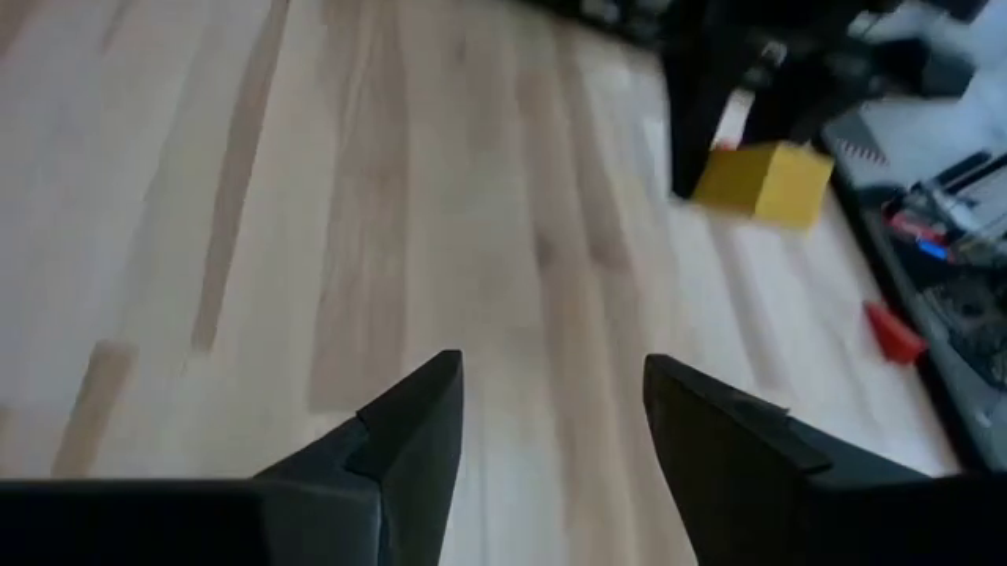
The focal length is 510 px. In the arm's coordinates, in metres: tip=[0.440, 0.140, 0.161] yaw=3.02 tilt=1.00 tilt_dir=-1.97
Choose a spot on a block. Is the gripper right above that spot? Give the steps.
Block: pixel (763, 181)
Spot straight below the gripper: (394, 504)
Error right in the picture ≈ 0.108 m
Error up in the picture ≈ 0.109 m
Picture right, in the arm's axes = (cos(yaw), sin(yaw)) = (cos(3.02), sin(3.02)) = (-0.993, 0.121)
Picture up, in the arm's axes = (-sin(yaw), cos(yaw)) = (-0.121, -0.993)
Move = error right * picture right + error up * picture up = 0.108 * (-0.993, 0.121) + 0.109 * (-0.121, -0.993) = (-0.120, -0.095) m
Target = tip + move = (0.440, 0.140) + (-0.120, -0.095) = (0.320, 0.045) m
Distance to move = sqrt((-0.120)^2 + (-0.095)^2) = 0.153 m
Lined up (within 0.02 m)? 0.153 >= 0.02, so no
